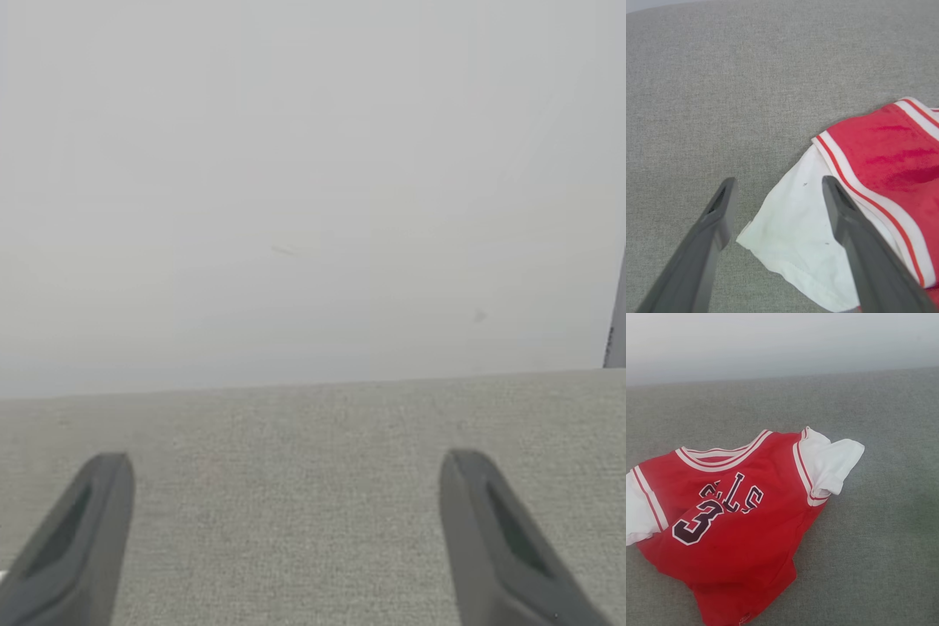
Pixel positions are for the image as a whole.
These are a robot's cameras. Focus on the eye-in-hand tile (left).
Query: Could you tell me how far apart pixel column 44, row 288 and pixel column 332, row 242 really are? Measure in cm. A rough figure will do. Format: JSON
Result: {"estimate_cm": 22}
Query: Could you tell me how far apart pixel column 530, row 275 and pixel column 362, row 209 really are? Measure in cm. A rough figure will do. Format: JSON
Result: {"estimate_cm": 14}
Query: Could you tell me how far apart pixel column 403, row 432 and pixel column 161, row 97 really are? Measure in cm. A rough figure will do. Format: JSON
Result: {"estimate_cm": 28}
